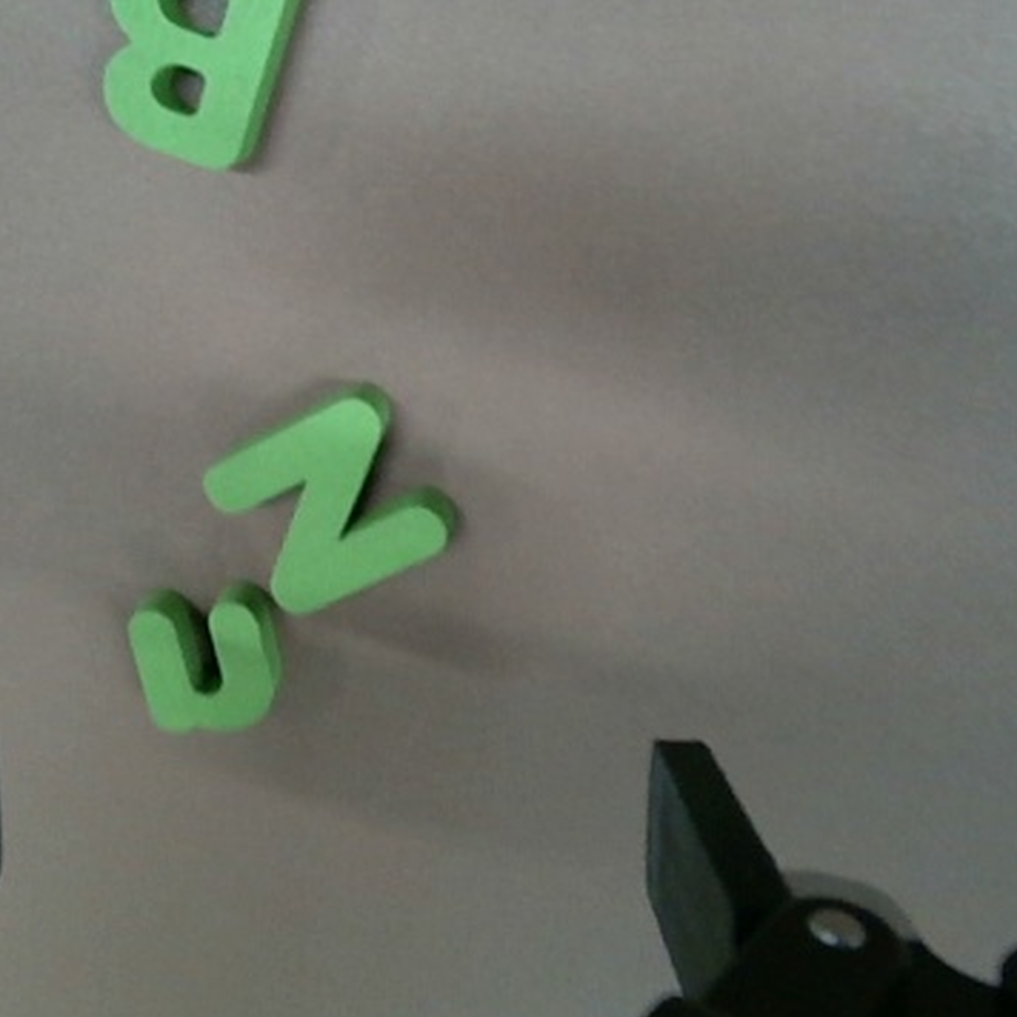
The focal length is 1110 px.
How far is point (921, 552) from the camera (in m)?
0.176
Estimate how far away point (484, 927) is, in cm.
20.9
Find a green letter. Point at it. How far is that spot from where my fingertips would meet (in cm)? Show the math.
Where the fingertips would meet: at (325, 790), depth ~ 16.4 cm
Green letter: at (229, 61), depth ~ 15.7 cm
Forward = object depth - fingertip depth = 15.7 - 16.4 = -0.7 cm
Right of the fingertips ~ -1.3 cm
Down from the fingertips ~ -10.6 cm
Straight-line distance = sqrt(forward**2 + right**2 + down**2) = sqrt((-0.7)**2 + (-1.3)**2 + (-10.6)**2) = 10.7 cm
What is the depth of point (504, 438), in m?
0.178
